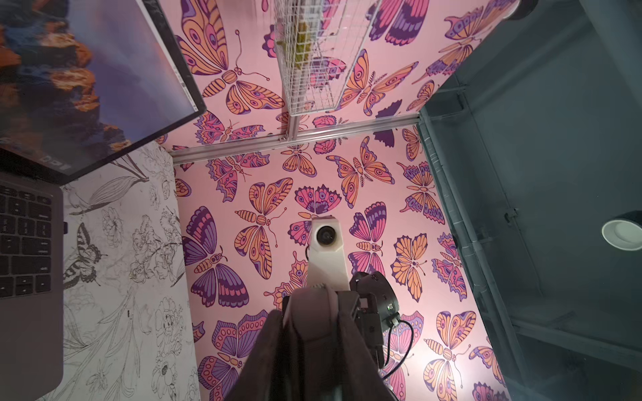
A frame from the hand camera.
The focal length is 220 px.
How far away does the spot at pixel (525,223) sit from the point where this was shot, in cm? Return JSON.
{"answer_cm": 199.0}
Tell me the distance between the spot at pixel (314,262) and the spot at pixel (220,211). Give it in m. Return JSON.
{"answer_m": 0.574}
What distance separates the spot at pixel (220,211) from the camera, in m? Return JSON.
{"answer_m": 0.742}
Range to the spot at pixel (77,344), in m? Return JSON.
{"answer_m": 0.278}
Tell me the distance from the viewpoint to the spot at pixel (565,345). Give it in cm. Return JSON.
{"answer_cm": 153.3}
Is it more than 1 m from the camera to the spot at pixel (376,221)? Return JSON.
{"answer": false}
